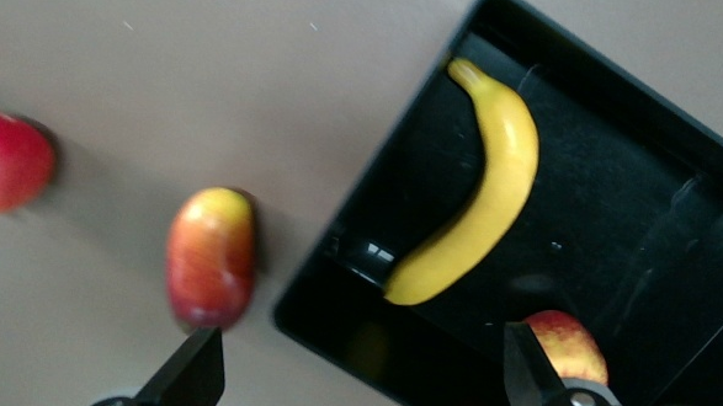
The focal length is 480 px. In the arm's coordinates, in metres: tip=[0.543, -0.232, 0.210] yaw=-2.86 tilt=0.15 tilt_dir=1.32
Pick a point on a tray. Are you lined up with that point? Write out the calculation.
Tray: pixel (639, 224)
Where the gripper would land: (405, 174)
Error right in the picture ≈ 0.183 m
Error up in the picture ≈ -0.041 m
Picture right, in the arm's axes = (cos(yaw), sin(yaw)) = (cos(-2.86), sin(-2.86)) = (-0.961, -0.278)
Picture up, in the arm's axes = (-sin(yaw), cos(yaw)) = (0.278, -0.961)
Move = error right × picture right + error up × picture up = 0.183 × (-0.961, -0.278) + (-0.041) × (0.278, -0.961) = (-0.187, -0.011) m
Target = tip + move = (0.543, -0.232) + (-0.187, -0.011) = (0.356, -0.243) m
Length of the move = √((-0.187)² + (-0.011)²) = 0.187 m
Lined up (within 0.02 m)? 0.187 ≥ 0.02, so no
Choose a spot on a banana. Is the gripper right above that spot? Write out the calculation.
Banana: pixel (484, 193)
Where the gripper would land: (405, 174)
Error right in the picture ≈ 0.058 m
Error up in the picture ≈ -0.005 m
Picture right, in the arm's axes = (cos(yaw), sin(yaw)) = (cos(-2.86), sin(-2.86)) = (-0.961, -0.278)
Picture up, in the arm's axes = (-sin(yaw), cos(yaw)) = (0.278, -0.961)
Move = error right × picture right + error up × picture up = 0.058 × (-0.961, -0.278) + (-0.005) × (0.278, -0.961) = (-0.057, -0.011) m
Target = tip + move = (0.543, -0.232) + (-0.057, -0.011) = (0.486, -0.243) m
Length of the move = √((-0.057)² + (-0.011)²) = 0.058 m
Lined up (within 0.02 m)? 0.058 ≥ 0.02, so no
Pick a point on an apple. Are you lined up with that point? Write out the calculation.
Apple: pixel (565, 341)
Where the gripper would land: (405, 174)
Error right in the picture ≈ 0.117 m
Error up in the picture ≈ -0.111 m
Picture right, in the arm's axes = (cos(yaw), sin(yaw)) = (cos(-2.86), sin(-2.86)) = (-0.961, -0.278)
Picture up, in the arm's axes = (-sin(yaw), cos(yaw)) = (0.278, -0.961)
Move = error right × picture right + error up × picture up = 0.117 × (-0.961, -0.278) + (-0.111) × (0.278, -0.961) = (-0.143, 0.074) m
Target = tip + move = (0.543, -0.232) + (-0.143, 0.074) = (0.400, -0.158) m
Length of the move = √((-0.143)² + 0.074²) = 0.161 m
Lined up (within 0.02 m)? 0.161 ≥ 0.02, so no
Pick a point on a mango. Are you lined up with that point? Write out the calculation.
Mango: pixel (212, 260)
Where the gripper would land: (405, 174)
Error right in the picture ≈ -0.139 m
Error up in the picture ≈ -0.051 m
Picture right, in the arm's axes = (cos(yaw), sin(yaw)) = (cos(-2.86), sin(-2.86)) = (-0.961, -0.278)
Picture up, in the arm's axes = (-sin(yaw), cos(yaw)) = (0.278, -0.961)
Move = error right × picture right + error up × picture up = -0.139 × (-0.961, -0.278) + (-0.051) × (0.278, -0.961) = (0.119, 0.088) m
Target = tip + move = (0.543, -0.232) + (0.119, 0.088) = (0.662, -0.144) m
Length of the move = √(0.119² + 0.088²) = 0.148 m
Lined up (within 0.02 m)? 0.148 ≥ 0.02, so no
